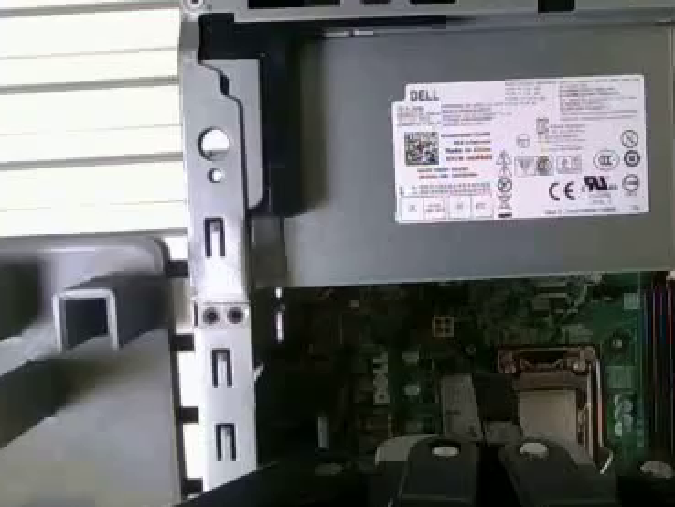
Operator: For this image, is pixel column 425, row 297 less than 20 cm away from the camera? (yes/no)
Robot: no
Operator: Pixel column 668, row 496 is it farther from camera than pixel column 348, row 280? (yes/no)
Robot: no
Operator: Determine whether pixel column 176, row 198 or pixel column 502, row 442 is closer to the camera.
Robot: pixel column 502, row 442
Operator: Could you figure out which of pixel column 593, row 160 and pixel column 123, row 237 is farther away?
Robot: pixel column 123, row 237
